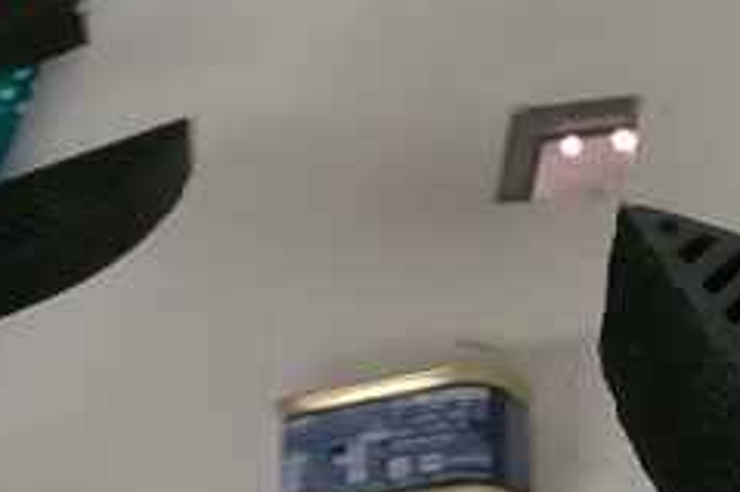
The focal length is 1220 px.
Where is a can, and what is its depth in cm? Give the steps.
Location: (407, 459)
Edge pixels: (281, 468), (527, 444)
Apparent size = sqrt((527 - 281)^2 + (468 - 444)^2) = 247 px
True size: about 9.6 cm
Distance from the camera = focal length * true size / apparent size = 1220 * 9.6 / 247 = 47.4 cm
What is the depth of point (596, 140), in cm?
53.3
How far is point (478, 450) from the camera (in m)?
0.44
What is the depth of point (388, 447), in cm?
45.8
